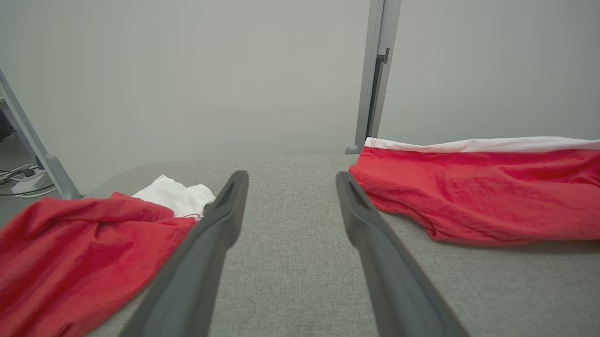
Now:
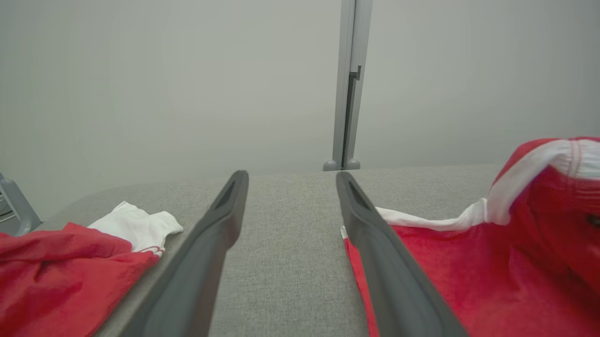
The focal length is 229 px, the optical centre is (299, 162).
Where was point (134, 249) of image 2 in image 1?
[176, 215]
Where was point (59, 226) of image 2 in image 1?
[106, 195]
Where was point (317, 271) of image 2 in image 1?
[343, 243]
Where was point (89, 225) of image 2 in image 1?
[133, 195]
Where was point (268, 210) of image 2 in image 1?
[296, 187]
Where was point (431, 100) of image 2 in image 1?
[461, 85]
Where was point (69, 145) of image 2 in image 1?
[106, 124]
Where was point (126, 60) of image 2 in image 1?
[158, 43]
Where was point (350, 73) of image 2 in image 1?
[378, 56]
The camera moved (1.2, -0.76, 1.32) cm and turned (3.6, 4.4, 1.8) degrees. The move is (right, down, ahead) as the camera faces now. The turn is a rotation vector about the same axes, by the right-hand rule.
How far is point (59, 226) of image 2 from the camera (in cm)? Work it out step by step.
In image 1: (106, 195)
Lens distortion: too large to triangulate
Estimated depth ≈ 29.1 cm
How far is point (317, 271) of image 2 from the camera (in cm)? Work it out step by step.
In image 1: (343, 243)
Lens distortion: small
Without the rotation = (343, 243) rotated by (-3.6, -4.4, -1.8) degrees = (329, 257)
Parallax in y = 257 − 271 = -14 px
Pixels from centre = 257 − 162 = 95 px
Depth = (focal length × move down − pixels from centre × move ahead) ÷ parallax = (229 × (-0.76) − 95 × 1.32) ÷ (-14) = (-174.04 − 125.4) ÷ (-14) = -299.44 ÷ (-14) = 21.4 cm
